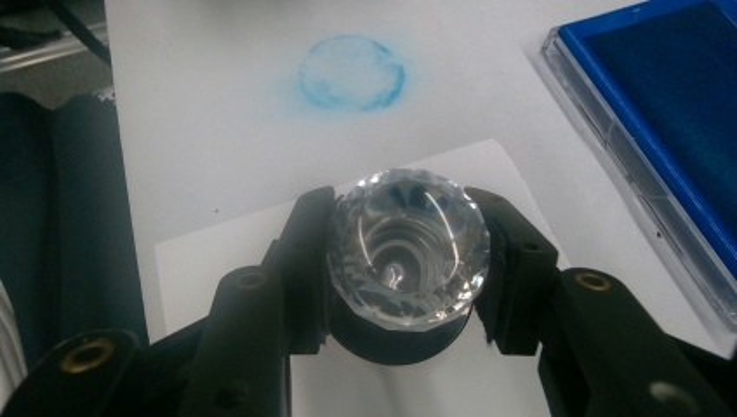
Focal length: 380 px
[request] How far back from the lens is the white paper sheet located at (216, 252) in millimetres?
[reply] 144mm, roughly.
[request] I'd like the distance from the camera to the point at (289, 32). Report lengths in millimetres.
[reply] 185mm, roughly.
[request] What's the distance from my viewpoint to the point at (113, 54) in millimetres?
[reply] 181mm or so.
[request] Is the point at (204, 264) nearer to the camera than the point at (21, 101), or the other way round?
[reply] Pretty sure it's the point at (204, 264).
